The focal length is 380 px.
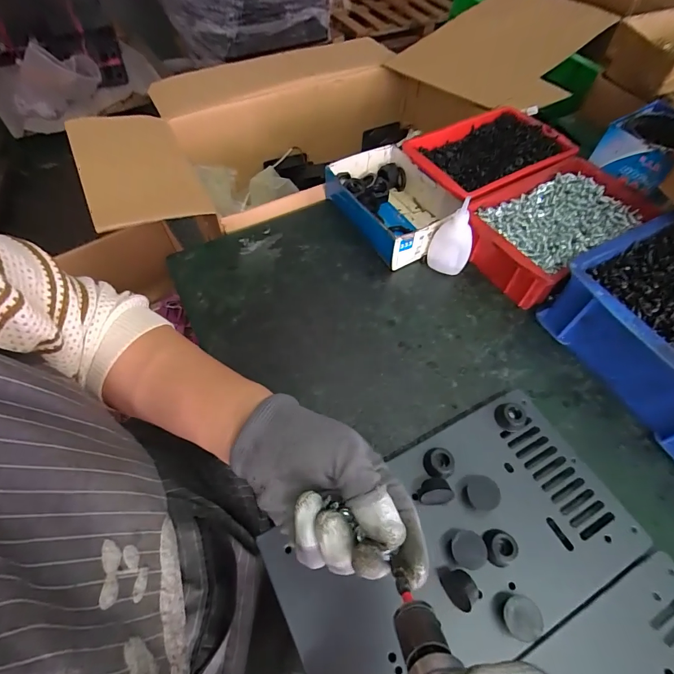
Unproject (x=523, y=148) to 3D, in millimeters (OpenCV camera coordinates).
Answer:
(246, -249, 505)

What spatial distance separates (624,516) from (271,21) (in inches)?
104.17

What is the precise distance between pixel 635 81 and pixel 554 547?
70.6 centimetres

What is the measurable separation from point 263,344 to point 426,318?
17.9 cm

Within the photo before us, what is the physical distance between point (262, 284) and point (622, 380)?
0.379m

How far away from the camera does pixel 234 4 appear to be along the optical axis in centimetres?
193.5

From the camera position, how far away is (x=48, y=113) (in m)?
1.745

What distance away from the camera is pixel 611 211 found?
450mm

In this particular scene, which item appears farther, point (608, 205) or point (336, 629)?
point (608, 205)

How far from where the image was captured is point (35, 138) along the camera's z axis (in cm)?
168.5

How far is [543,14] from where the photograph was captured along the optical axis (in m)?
0.894

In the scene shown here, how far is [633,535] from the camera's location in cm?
29.3

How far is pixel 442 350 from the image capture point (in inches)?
15.66

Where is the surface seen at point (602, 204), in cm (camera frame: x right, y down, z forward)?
(31.5, -15.8, 45.7)

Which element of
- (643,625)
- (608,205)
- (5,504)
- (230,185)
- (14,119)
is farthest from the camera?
(14,119)

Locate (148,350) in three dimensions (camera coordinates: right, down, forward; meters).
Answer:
(-0.147, 0.010, 0.291)

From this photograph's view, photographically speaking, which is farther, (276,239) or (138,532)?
(276,239)

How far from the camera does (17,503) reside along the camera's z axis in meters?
0.173

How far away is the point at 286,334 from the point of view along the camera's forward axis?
39.9cm

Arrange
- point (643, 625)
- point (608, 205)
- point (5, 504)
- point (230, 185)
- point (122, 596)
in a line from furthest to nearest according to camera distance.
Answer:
point (230, 185)
point (608, 205)
point (643, 625)
point (122, 596)
point (5, 504)

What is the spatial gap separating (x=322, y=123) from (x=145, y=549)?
75.6 cm

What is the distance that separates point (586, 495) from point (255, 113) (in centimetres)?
72.1

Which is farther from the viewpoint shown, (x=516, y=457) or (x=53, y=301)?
(x=516, y=457)
